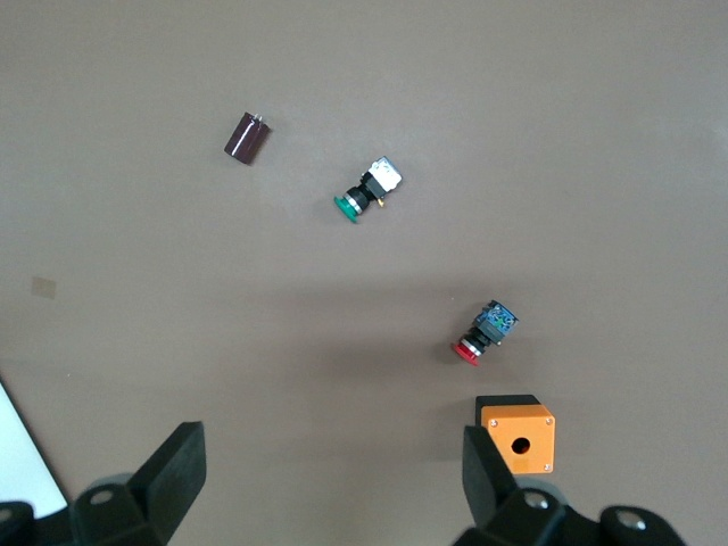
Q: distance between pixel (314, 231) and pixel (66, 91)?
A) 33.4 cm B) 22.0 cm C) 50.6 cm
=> A
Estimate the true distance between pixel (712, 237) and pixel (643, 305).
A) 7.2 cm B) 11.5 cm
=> B
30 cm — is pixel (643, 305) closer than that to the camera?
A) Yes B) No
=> B
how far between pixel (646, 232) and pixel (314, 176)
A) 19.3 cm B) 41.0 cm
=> B
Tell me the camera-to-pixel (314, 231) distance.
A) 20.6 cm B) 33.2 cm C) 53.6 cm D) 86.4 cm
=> C
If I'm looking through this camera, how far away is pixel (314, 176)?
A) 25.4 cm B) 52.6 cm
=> B
